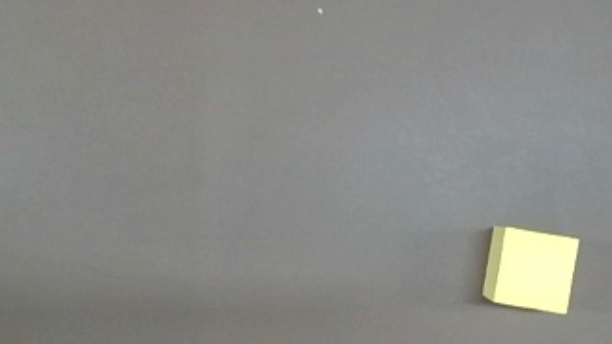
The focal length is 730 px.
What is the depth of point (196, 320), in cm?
65.6
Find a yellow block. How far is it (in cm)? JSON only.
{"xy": [528, 269], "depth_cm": 58.6}
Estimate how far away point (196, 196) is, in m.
0.655
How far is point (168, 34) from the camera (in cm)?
65.4
